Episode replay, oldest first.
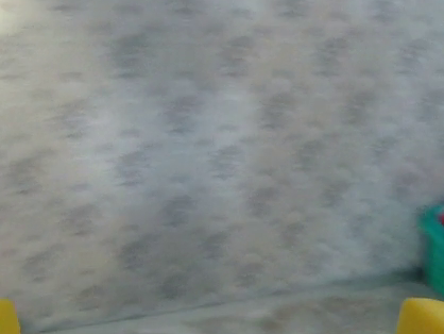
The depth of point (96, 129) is 43.9 centimetres.
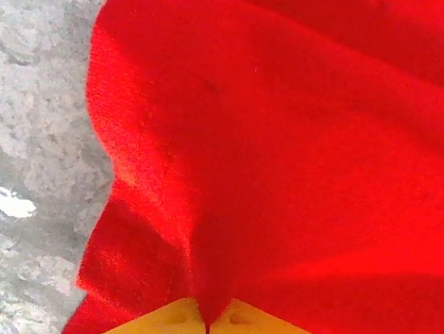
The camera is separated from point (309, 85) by 10.6 centimetres.
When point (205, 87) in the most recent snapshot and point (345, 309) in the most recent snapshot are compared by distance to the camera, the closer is point (205, 87) in the most recent snapshot.
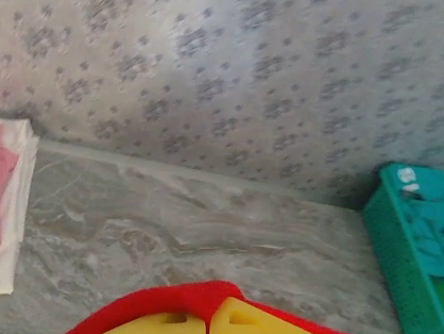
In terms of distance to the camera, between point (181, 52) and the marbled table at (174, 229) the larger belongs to the marbled table at (174, 229).
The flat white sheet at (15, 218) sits 50.6 centimetres from the camera.
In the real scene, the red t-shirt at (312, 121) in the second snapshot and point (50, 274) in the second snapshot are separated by 7.9 centimetres, point to point.
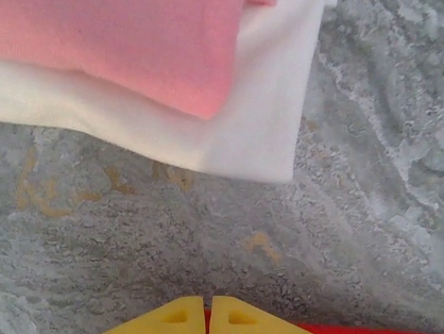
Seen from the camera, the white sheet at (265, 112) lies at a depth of 13.5 centimetres.
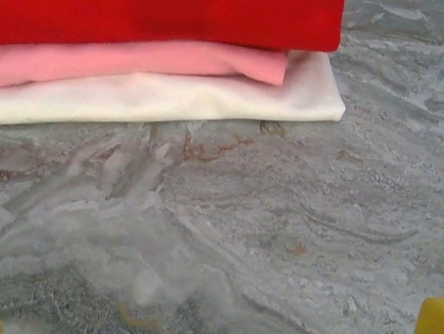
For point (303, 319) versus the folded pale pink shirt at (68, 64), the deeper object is the folded pale pink shirt at (68, 64).
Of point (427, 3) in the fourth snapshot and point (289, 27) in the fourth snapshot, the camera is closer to point (289, 27) in the fourth snapshot.
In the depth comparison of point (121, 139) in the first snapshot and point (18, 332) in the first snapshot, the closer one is point (18, 332) in the first snapshot.
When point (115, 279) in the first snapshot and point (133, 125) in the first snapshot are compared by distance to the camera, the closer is point (133, 125) in the first snapshot.
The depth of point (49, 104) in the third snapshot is 57.5 centimetres.
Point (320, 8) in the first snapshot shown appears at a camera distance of 45.3 centimetres.
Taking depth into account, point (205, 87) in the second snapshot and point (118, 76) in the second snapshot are 2.1 centimetres apart.
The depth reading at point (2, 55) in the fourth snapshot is 10.2 centimetres.
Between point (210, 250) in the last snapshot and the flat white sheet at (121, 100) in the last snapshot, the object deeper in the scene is the flat white sheet at (121, 100) in the last snapshot.
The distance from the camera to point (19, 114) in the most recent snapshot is 22.3 centimetres.
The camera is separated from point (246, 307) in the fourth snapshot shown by 8.3 centimetres.
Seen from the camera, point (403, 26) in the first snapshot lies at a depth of 49.7 centimetres.
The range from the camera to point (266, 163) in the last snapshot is 21.4 centimetres.
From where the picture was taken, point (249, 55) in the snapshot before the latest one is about 13.2 centimetres away.
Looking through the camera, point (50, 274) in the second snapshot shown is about 10.7 centimetres away.
